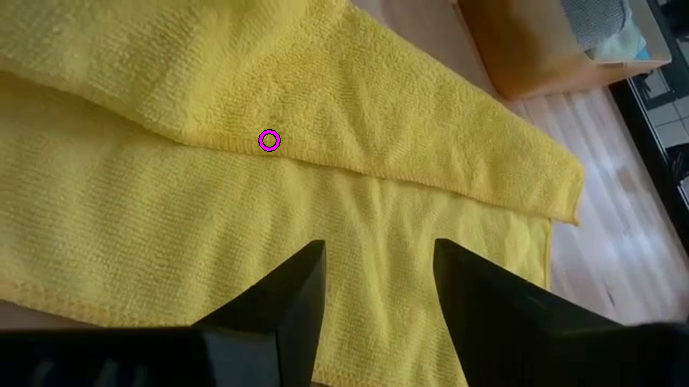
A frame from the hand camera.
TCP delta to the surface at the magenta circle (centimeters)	left: 5, up: 2, forward: 6
